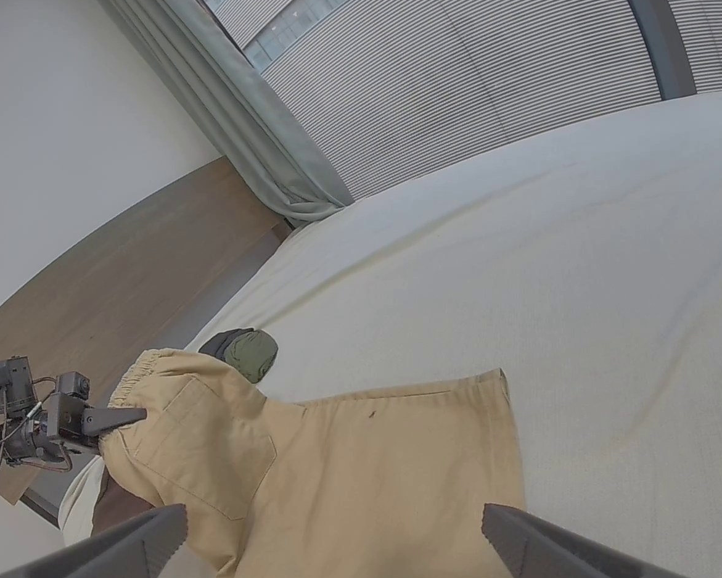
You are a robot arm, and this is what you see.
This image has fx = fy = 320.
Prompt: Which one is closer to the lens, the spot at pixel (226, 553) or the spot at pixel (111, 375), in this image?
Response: Looks like the spot at pixel (226, 553).

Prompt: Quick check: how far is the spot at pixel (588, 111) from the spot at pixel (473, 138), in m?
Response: Straight line: 0.424 m.

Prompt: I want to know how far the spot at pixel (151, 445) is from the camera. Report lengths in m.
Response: The depth is 0.226 m.

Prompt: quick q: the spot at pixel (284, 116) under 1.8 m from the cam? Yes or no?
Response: Yes.

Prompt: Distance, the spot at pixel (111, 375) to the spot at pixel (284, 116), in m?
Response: They're about 1.114 m apart.

